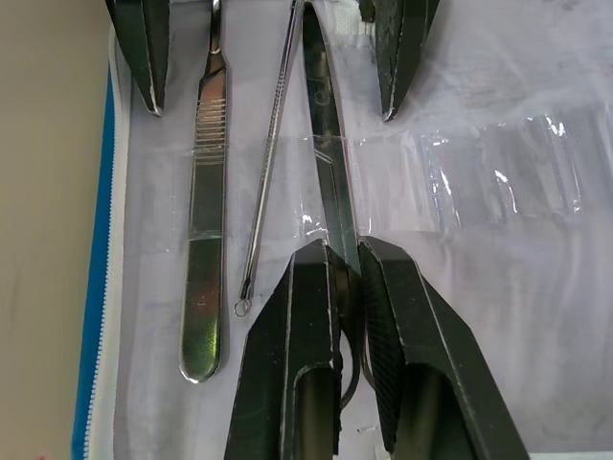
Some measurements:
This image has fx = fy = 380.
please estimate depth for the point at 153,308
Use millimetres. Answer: 110 mm
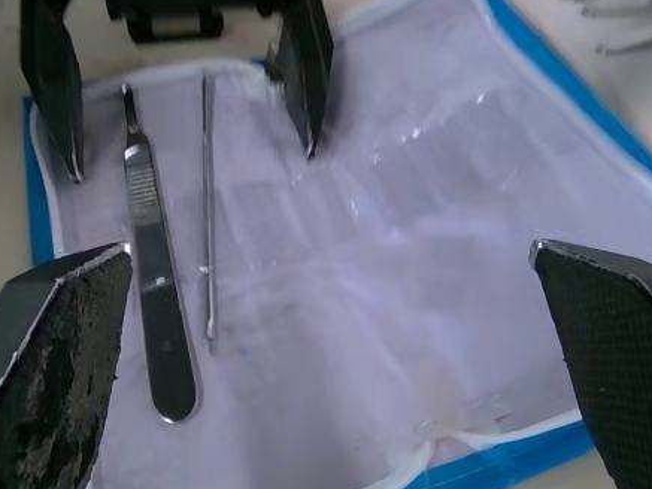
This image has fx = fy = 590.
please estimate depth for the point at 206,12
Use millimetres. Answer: 222 mm
